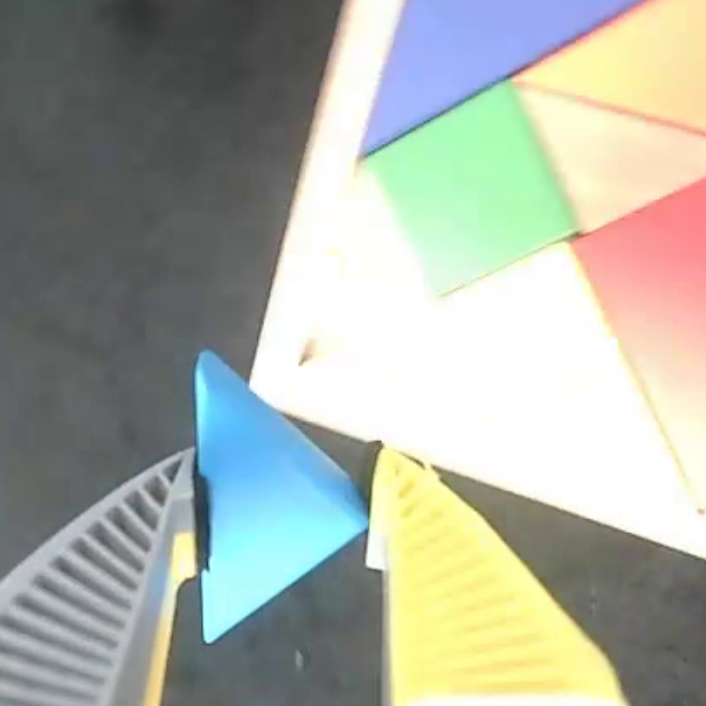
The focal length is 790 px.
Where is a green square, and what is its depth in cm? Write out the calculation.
Location: (476, 184)
Edges: (401, 230), (545, 153)
Size in the image = sqrt((545 - 401)**2 + (230 - 153)**2) = 163 px
Physical size ~ 3.4 cm
Distance = focal length * physical size / size in the image = 790 * 3.4 / 163 = 16.5 cm
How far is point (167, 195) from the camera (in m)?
0.200
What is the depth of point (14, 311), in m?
0.224
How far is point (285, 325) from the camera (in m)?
0.197
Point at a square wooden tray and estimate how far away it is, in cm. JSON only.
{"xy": [320, 229], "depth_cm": 18.8}
